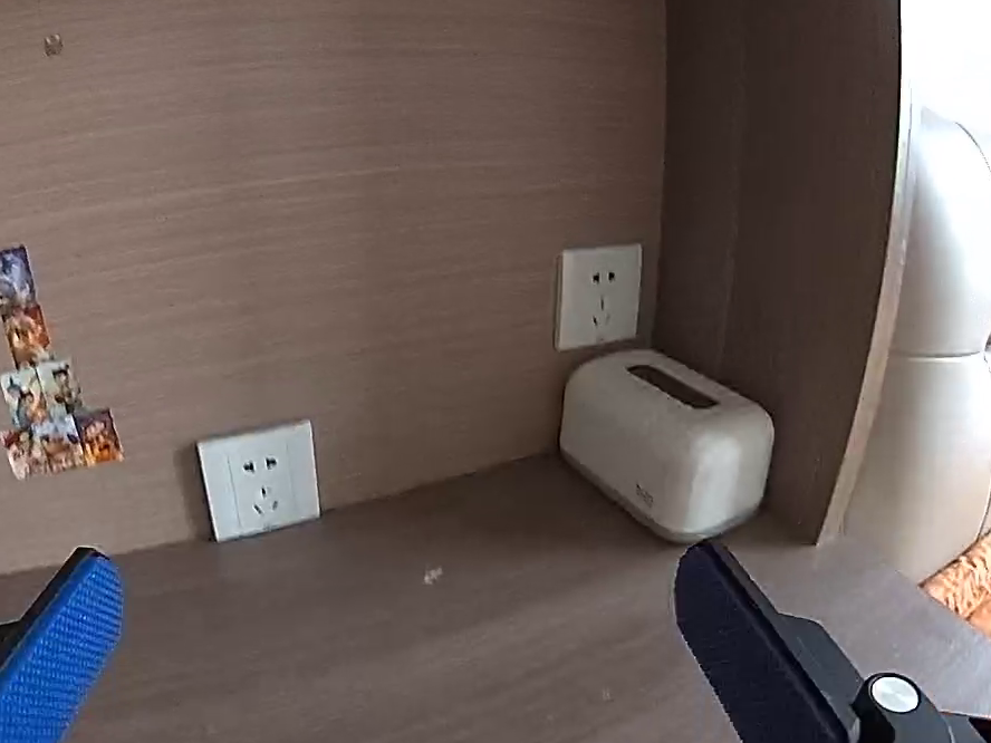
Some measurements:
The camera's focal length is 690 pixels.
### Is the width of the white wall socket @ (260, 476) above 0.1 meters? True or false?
false

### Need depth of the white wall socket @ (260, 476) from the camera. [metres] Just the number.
0.496

